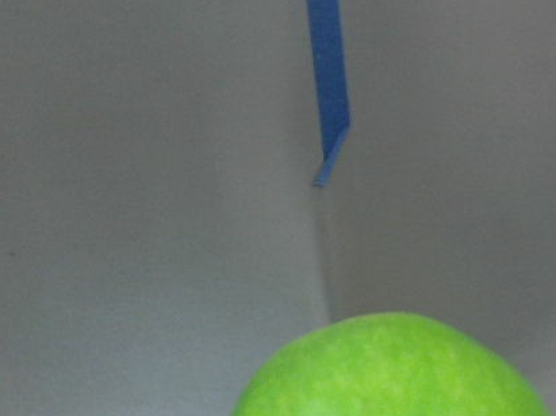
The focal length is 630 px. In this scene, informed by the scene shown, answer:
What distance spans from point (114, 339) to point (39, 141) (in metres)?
0.07

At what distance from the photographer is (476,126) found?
7.64 inches

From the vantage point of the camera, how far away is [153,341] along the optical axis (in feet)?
0.71

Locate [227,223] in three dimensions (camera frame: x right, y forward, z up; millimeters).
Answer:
(-16, 207, -5)

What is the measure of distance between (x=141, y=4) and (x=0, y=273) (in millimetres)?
101

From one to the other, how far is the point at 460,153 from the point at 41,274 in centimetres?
14.4

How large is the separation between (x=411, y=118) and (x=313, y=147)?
3.3cm

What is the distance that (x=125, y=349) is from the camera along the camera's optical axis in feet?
0.71

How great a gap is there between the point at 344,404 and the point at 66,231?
0.398 ft

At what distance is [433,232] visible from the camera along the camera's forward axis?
200mm

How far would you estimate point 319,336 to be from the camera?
168mm

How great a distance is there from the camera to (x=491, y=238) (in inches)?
7.78

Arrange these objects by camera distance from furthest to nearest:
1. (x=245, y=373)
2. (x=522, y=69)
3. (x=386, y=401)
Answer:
(x=245, y=373) → (x=522, y=69) → (x=386, y=401)

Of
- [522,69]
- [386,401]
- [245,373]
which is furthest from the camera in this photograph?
[245,373]

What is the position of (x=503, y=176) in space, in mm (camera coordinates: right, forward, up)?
(72, 195, 10)

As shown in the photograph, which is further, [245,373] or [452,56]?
[245,373]

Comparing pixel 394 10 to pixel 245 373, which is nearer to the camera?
pixel 394 10

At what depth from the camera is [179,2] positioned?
201 millimetres

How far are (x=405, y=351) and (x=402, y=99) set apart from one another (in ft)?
0.28

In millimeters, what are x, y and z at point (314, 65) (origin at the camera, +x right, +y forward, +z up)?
(12, 198, 45)

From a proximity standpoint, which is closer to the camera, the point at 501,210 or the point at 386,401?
the point at 386,401

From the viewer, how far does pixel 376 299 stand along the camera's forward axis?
0.20 meters

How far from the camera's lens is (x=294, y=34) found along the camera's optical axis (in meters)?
0.20
